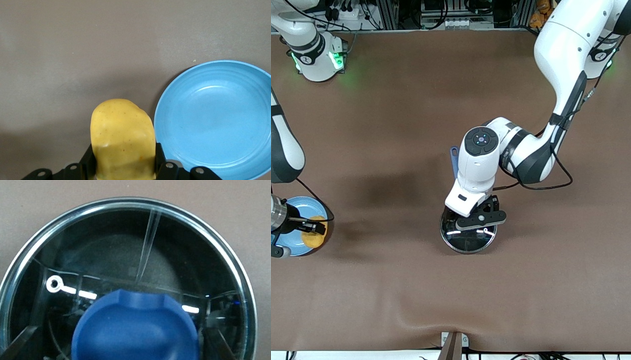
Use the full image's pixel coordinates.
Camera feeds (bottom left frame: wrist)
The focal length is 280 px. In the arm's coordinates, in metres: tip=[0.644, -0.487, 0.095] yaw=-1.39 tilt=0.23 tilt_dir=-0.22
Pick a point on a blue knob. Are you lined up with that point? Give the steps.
Blue knob: pixel (135, 346)
Going straight down, the gripper lands at: (123, 343)
Error right in the picture ≈ 0.005 m
Error up in the picture ≈ 0.008 m
Picture right, in the arm's axes = (cos(yaw), sin(yaw)) = (cos(-1.39), sin(-1.39)) = (0.180, -0.984)
Picture up, in the arm's axes = (-sin(yaw), cos(yaw)) = (0.984, 0.180)
Move = error right × picture right + error up × picture up = 0.005 × (0.180, -0.984) + 0.008 × (0.984, 0.180) = (0.009, -0.003) m
New position = tip + move = (0.644, -0.487) + (0.009, -0.003) = (0.653, -0.490) m
Length of the move = √(0.009² + (-0.003)²) = 0.009 m
Lined up (within 0.02 m)? 0.009 < 0.02, so yes
